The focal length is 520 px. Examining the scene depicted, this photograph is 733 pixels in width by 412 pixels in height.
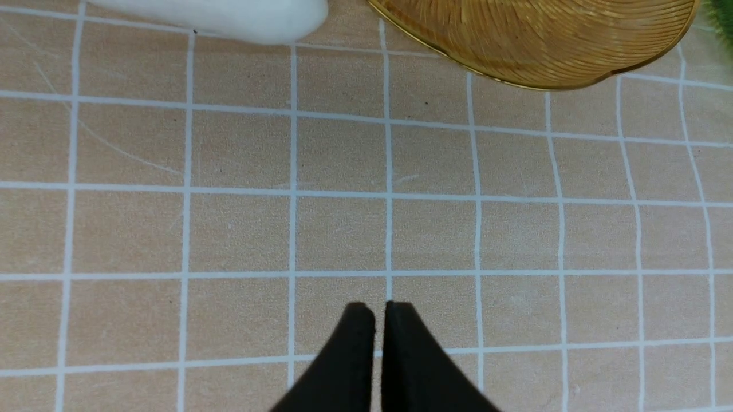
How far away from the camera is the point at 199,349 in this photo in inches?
9.09

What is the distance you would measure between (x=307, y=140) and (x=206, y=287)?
0.084m

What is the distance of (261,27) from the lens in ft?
0.777

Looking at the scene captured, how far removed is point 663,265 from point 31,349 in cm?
33.1

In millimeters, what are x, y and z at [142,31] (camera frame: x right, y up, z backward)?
(-105, 83, -239)

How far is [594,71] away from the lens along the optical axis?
0.290 m

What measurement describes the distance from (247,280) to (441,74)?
148 mm

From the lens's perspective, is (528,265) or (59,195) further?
(528,265)

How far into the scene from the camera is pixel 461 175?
0.908 ft

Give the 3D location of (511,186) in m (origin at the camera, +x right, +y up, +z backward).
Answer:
(0.078, 0.014, -0.285)

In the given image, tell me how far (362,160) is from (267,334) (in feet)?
0.316

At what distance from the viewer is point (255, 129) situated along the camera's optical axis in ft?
0.816

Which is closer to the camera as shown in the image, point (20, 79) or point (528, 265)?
point (20, 79)

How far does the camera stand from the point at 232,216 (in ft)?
0.792

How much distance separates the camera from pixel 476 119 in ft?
0.930

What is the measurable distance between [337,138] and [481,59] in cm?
9.1

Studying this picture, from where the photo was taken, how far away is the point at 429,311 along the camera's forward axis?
10.38 inches

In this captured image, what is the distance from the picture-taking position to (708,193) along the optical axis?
33.0cm

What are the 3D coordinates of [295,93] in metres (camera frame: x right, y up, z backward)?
(-0.037, 0.059, -0.256)

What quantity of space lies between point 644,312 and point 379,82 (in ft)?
0.666

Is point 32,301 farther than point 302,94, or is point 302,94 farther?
point 302,94
